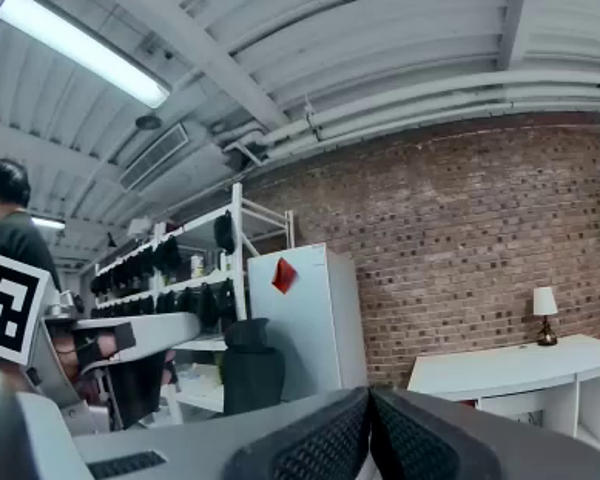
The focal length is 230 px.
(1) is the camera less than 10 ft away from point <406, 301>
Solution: Yes
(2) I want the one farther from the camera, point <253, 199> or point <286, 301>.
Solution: Point <253, 199>
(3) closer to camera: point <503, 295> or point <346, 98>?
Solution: Point <503, 295>
